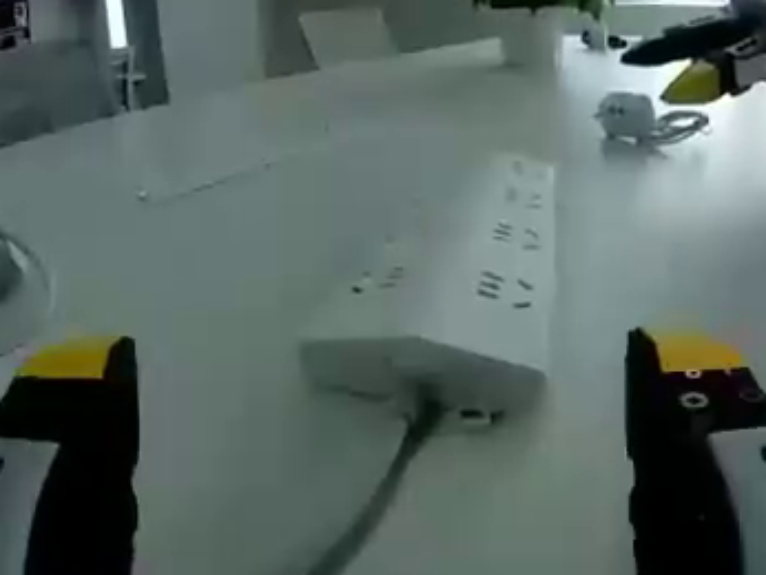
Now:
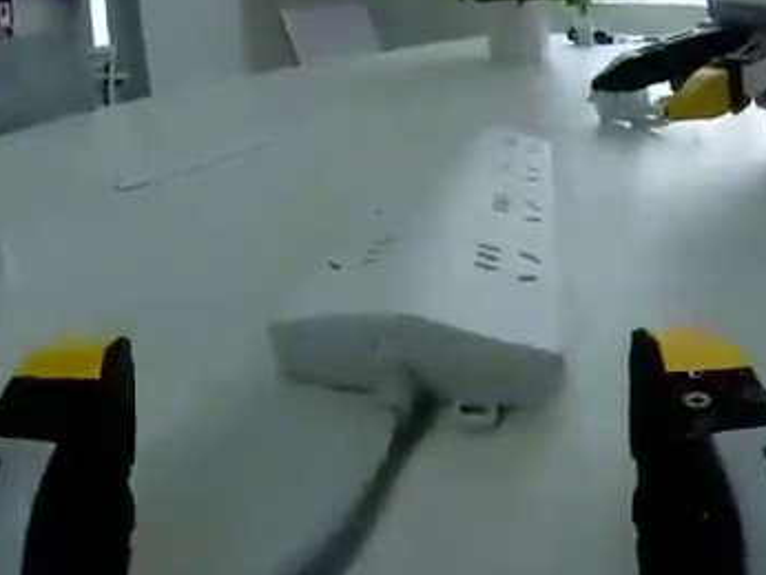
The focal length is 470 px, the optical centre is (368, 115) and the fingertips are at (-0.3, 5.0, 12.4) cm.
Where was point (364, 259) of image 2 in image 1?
[379, 284]
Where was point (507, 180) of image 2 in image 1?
[512, 205]
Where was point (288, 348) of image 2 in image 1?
[312, 362]
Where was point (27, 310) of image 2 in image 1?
[74, 326]
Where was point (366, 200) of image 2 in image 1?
[382, 217]
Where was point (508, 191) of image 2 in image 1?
[511, 216]
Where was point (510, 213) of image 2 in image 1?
[512, 238]
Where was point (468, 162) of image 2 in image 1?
[477, 178]
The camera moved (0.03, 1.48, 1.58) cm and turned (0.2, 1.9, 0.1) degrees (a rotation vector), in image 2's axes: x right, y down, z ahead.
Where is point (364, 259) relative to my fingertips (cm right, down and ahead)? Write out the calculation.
Match in image 1: (379, 284)
Lens distortion: too large to triangulate
Depth by eye ≈ 15.2 cm
Right of the camera = (x - centre x) · depth / focal length = (364 - 368) · 15.2 / 470 = -0.1 cm
Down from the camera = (y - centre y) · depth / focal length = (259 - 115) · 15.2 / 470 = 4.7 cm
From the fingertips = (right, down, depth) - fingertips = (-0.1, 4.7, 15.2) - (-0.3, 5.0, 12.4) = (0.2, -0.3, 2.8) cm
Would closing now pinch that exact spot? no
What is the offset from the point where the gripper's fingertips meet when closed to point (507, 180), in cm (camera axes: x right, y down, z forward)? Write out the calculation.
Match in image 1: (512, 205)
Lens distortion: small
With the camera's turn undone = (512, 205) rotated by (-0.2, -1.9, -0.1) degrees = (495, 206)
Disparity in y = 206 - 180 = 26 px
Pixels from centre = 206 - 115 = 91 px
Depth = (focal length · move down - pixels from centre · move ahead) / disparity = (470 · 1.48 - 91 · 1.58) / 26 = (695.6 - 143.78) / 26 = 551.82 / 26 = 21.2 cm
Right of the camera ≈ 6.6 cm
Down from the camera ≈ 3.1 cm
From the fingertips = (right, down, depth) - fingertips = (6.6, 3.1, 21.2) - (-0.3, 5.0, 12.4) = (6.9, -1.9, 8.8) cm
Would closing now pinch that exact spot? no
